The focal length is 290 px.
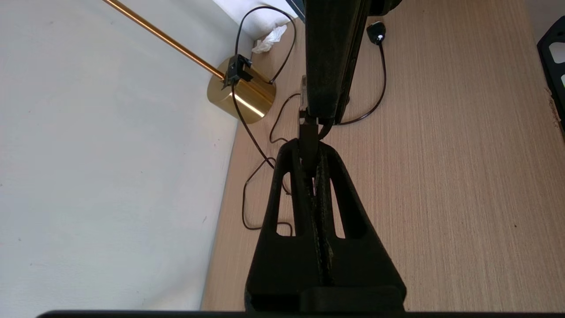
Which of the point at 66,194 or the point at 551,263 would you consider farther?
the point at 66,194

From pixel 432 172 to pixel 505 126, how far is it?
9.8cm

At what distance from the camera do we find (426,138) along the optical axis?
401 millimetres

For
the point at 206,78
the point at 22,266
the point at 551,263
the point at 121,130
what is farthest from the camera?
the point at 206,78

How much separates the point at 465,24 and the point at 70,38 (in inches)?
24.53

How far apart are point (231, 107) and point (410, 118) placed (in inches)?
14.36

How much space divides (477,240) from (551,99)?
18.5 cm

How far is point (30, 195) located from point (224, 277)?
1.092 feet

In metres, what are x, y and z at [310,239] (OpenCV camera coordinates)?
(0.009, 0.023, 0.084)

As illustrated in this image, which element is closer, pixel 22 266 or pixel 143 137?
pixel 22 266

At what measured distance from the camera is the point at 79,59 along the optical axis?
1.544 feet

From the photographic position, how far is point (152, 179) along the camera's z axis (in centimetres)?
52.4

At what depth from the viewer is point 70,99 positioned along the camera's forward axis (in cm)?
45.1

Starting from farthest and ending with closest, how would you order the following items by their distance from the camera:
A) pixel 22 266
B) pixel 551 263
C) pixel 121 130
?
pixel 121 130 → pixel 22 266 → pixel 551 263

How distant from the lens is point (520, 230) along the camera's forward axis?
30.1 cm

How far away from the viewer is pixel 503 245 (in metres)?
0.305

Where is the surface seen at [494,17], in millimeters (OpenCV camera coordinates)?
(307, -206, 404)

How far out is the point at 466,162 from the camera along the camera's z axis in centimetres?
35.8

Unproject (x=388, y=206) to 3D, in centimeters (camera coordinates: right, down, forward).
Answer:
(15.3, 6.2, 40.2)

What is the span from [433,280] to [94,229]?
1.579ft

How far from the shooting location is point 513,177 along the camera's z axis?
0.322m

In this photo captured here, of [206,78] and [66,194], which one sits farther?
[206,78]

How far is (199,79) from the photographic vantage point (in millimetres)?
644
